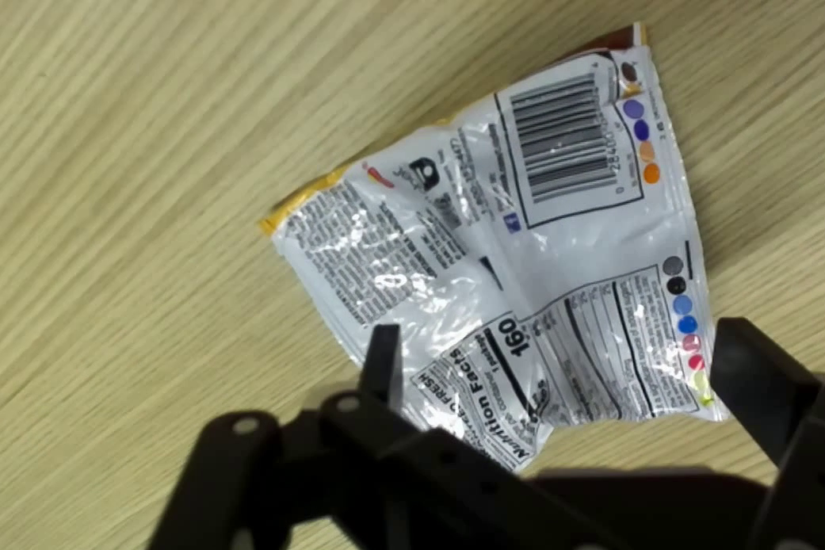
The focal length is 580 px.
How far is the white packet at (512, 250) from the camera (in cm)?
20.0
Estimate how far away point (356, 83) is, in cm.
17.9
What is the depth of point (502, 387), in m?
0.202
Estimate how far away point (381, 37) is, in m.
0.173
